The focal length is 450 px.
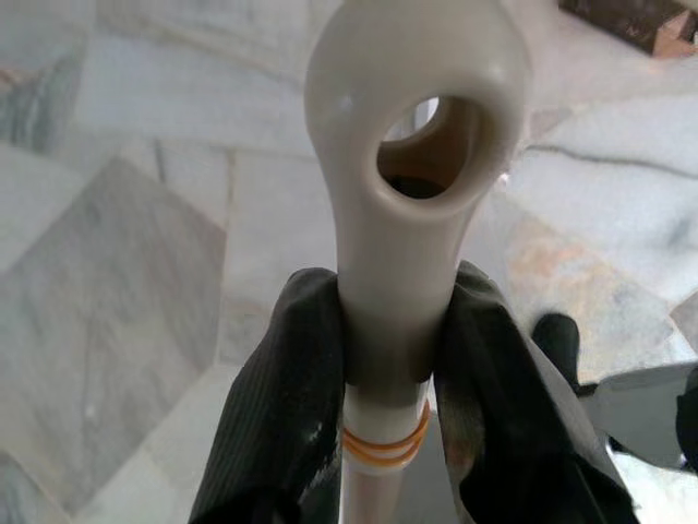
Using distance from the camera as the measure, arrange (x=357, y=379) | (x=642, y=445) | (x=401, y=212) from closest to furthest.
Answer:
(x=401, y=212) → (x=357, y=379) → (x=642, y=445)

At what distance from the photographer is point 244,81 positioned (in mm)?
679

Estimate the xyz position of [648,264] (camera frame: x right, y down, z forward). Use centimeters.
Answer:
(44.4, 0.4, 66.5)

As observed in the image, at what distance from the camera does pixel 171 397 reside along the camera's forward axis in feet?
2.19

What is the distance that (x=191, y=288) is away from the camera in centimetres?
66.8

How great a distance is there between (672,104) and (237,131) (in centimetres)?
66.7

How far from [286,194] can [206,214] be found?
0.404 ft

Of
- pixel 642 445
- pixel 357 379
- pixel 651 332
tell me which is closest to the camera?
pixel 357 379

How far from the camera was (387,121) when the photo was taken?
2.31 inches

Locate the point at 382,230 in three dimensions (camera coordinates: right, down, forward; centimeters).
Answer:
(0.4, -0.4, 6.3)

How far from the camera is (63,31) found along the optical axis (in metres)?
0.75

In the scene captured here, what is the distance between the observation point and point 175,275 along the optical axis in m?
0.67

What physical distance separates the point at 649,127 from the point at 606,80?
9.7 cm

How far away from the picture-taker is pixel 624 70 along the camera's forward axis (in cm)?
68.3

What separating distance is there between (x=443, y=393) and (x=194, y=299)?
0.64 metres

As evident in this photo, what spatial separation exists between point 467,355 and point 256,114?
2.214 feet

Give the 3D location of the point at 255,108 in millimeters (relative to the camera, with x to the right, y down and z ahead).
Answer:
(-147, -233, 676)

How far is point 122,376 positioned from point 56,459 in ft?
0.52

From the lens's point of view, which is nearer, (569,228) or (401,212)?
(401,212)

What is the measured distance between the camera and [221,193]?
0.67m

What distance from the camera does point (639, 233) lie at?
0.67 meters

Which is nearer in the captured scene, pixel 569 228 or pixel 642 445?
pixel 642 445
